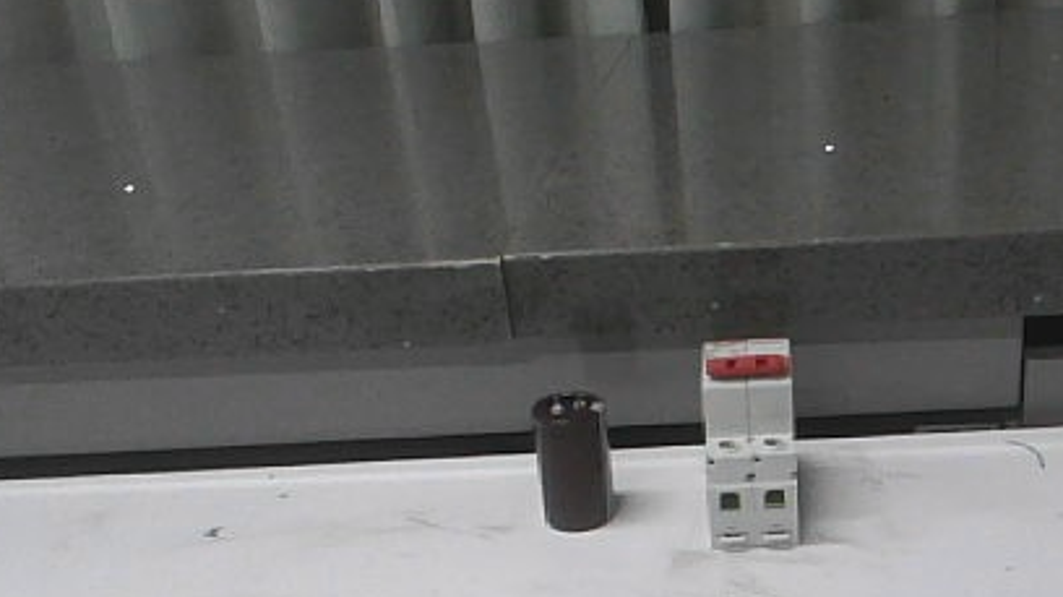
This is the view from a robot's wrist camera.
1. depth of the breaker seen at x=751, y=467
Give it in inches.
19.3 in
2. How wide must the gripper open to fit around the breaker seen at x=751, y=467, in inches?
1.3 in
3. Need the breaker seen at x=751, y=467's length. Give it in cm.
8.1 cm
